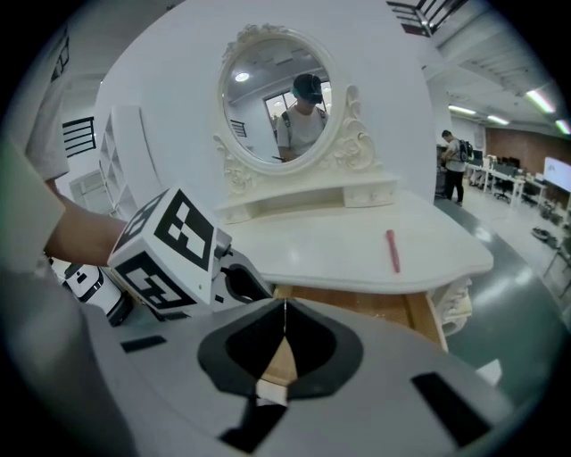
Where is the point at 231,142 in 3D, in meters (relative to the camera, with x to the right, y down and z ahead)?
(-0.254, -0.392, 0.511)

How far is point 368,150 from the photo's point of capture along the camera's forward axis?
40.0 cm

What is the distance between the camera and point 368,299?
0.28 metres

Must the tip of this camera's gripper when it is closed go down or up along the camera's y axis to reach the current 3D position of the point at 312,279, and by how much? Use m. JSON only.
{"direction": "down", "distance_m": 0.032}

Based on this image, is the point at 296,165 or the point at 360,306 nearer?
the point at 360,306

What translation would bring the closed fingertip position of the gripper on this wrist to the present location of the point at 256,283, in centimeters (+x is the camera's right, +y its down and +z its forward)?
(-4.0, 2.5, 7.9)

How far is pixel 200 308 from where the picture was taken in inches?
3.16

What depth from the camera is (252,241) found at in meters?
0.39

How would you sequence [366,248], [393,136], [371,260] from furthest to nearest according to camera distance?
[393,136], [366,248], [371,260]

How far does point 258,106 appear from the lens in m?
0.44

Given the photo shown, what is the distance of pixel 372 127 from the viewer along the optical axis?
36.9 cm

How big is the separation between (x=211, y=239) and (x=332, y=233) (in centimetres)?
27.8

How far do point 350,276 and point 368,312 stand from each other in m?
0.15

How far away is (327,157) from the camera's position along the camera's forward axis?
46.1 cm

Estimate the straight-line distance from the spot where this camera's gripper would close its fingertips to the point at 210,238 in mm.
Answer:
77

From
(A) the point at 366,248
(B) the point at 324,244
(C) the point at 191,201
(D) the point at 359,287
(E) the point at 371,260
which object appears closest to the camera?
(C) the point at 191,201

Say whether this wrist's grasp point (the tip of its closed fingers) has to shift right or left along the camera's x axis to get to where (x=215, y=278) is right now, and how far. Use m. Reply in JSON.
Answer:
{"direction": "left", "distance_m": 0.073}

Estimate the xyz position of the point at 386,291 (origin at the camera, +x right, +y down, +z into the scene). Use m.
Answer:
(0.149, 0.093, 0.167)

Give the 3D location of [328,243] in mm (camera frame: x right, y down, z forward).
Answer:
(90, 29, 292)

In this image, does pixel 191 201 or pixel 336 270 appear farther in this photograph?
pixel 336 270

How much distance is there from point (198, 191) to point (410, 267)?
981 millimetres

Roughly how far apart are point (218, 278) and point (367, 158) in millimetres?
559

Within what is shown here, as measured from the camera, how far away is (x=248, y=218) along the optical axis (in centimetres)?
56.9

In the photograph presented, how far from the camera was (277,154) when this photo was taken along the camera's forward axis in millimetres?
530

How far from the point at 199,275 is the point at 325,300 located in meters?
0.32

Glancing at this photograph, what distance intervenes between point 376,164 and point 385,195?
0.15m
